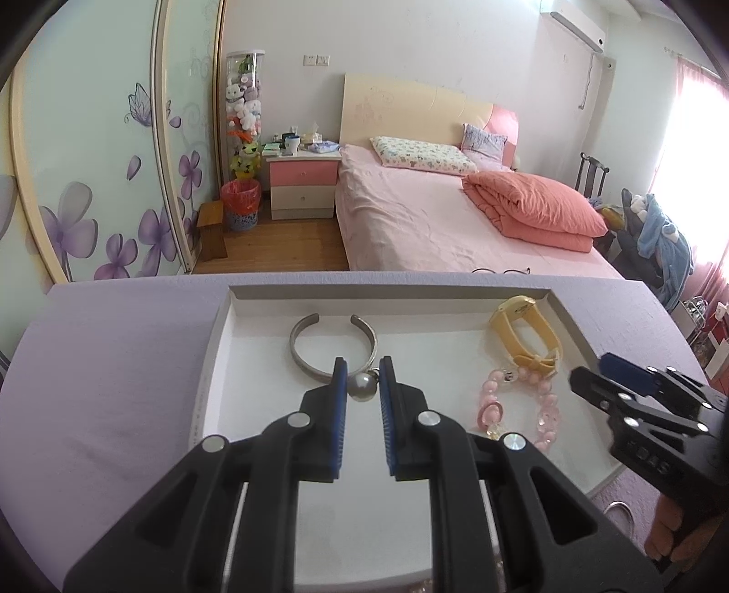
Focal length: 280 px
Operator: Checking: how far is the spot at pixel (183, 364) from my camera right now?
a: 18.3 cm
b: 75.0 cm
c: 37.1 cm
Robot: a
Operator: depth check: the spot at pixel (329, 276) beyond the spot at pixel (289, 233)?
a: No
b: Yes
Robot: a
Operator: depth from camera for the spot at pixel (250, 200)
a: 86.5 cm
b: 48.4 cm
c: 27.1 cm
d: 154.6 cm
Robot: d
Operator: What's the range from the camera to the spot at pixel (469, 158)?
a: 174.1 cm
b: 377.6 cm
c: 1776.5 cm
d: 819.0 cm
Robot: a
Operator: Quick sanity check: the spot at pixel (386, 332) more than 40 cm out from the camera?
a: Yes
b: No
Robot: b
